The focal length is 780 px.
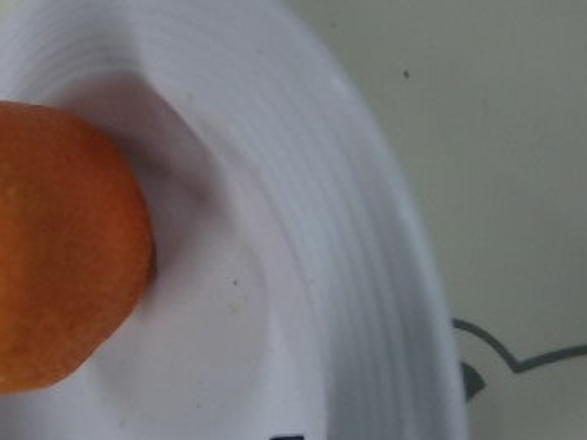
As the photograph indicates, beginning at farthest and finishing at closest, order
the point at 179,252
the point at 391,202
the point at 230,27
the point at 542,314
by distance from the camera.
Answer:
the point at 179,252, the point at 542,314, the point at 230,27, the point at 391,202

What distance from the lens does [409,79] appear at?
0.176 m

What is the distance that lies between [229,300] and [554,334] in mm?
79

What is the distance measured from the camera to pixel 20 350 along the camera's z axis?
0.536 ft

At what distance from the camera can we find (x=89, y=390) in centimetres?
23.2

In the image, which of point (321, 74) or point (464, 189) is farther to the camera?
point (464, 189)

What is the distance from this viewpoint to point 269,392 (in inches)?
7.74

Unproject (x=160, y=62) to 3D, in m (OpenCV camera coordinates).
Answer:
(-0.027, -0.032, 0.157)

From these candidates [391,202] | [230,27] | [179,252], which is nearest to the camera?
[391,202]

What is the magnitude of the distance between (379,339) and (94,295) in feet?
0.259

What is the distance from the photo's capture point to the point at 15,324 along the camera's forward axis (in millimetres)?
158

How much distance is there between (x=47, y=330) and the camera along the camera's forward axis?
164 millimetres

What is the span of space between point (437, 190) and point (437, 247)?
0.043ft

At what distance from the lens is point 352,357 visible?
0.404 ft

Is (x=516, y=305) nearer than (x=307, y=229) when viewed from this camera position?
No

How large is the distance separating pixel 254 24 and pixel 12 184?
6.1 centimetres

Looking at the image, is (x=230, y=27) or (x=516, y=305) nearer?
(x=230, y=27)

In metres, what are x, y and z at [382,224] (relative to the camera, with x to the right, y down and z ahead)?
(0.014, 0.001, 0.119)

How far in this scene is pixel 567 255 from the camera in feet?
0.540

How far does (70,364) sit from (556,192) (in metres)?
0.114

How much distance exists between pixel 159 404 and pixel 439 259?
0.298 ft

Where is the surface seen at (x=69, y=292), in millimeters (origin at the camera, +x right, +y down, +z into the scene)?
(-48, 16, 166)

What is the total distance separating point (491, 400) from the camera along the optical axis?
178 mm
